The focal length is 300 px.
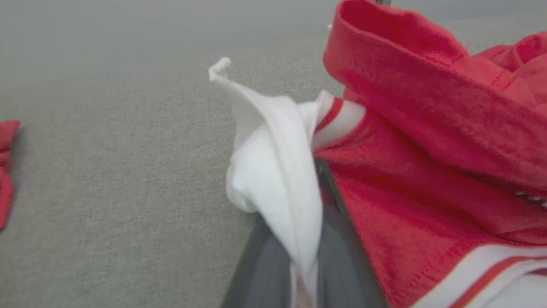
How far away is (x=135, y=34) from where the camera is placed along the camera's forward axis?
0.585 metres

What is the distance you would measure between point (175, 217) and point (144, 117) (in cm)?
11.0

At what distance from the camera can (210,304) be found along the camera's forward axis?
0.495ft

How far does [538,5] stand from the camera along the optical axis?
60.0 cm

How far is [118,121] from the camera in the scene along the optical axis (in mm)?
260

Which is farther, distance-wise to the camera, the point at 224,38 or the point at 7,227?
the point at 224,38

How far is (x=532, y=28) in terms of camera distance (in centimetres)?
30.2

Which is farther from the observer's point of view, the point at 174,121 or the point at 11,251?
the point at 174,121

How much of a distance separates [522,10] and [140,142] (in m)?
0.843

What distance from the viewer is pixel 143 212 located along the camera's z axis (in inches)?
7.57

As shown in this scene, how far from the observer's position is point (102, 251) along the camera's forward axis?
0.179 meters

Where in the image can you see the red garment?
(500, 139)

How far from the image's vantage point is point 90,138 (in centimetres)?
24.9

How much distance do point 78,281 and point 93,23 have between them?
0.543 metres

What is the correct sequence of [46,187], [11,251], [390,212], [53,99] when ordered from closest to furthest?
[390,212] → [11,251] → [46,187] → [53,99]

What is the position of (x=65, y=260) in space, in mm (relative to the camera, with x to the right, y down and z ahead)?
(-116, 60, 179)

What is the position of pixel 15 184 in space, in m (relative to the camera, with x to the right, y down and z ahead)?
(-0.181, 0.022, 0.226)

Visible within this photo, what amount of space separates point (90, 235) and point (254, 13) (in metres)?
0.509
